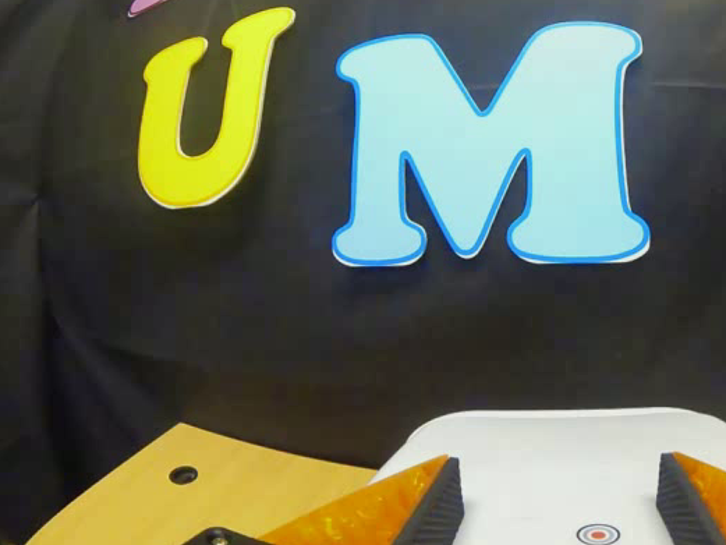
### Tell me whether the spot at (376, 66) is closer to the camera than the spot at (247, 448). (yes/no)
yes

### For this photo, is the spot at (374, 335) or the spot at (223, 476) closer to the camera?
the spot at (374, 335)

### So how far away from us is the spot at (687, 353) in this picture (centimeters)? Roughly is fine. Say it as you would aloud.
forty centimetres

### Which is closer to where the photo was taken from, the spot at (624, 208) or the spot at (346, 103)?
the spot at (624, 208)

